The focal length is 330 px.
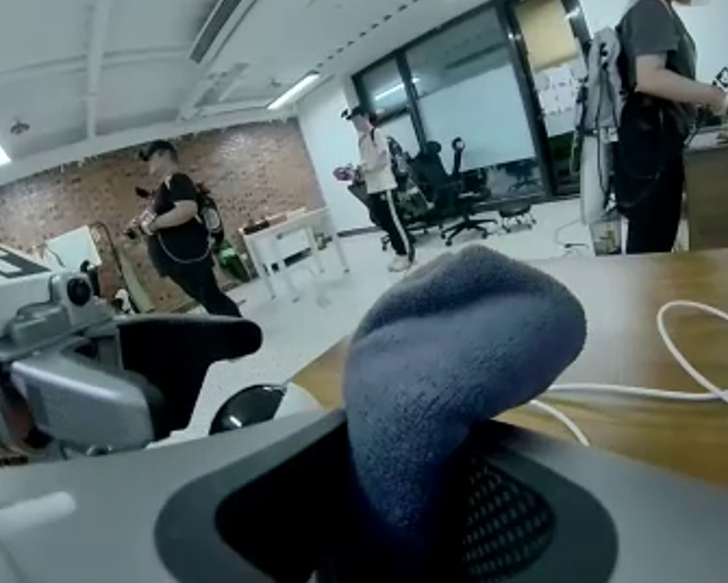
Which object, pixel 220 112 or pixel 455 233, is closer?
pixel 455 233

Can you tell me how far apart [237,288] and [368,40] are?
4056 millimetres

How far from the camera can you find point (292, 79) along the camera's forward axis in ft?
14.57

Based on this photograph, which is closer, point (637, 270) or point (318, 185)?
point (637, 270)

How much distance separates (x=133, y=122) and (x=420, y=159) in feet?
13.25

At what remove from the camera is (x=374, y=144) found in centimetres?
290.0

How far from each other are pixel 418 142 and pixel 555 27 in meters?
2.43

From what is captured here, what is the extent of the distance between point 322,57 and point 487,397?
5.26 meters

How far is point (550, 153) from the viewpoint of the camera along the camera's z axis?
3.39 m

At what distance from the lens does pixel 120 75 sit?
267.2 centimetres

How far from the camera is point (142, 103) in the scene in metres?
3.46

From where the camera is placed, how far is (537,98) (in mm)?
3179

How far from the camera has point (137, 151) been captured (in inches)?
156.25

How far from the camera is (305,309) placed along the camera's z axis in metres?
3.03

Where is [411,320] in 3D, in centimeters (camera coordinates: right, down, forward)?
(1.4, 0.9, 9.5)

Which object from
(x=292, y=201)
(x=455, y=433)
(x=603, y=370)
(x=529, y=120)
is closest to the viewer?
(x=455, y=433)

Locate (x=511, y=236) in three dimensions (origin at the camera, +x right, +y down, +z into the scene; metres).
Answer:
(1.390, -0.509, 2.873)
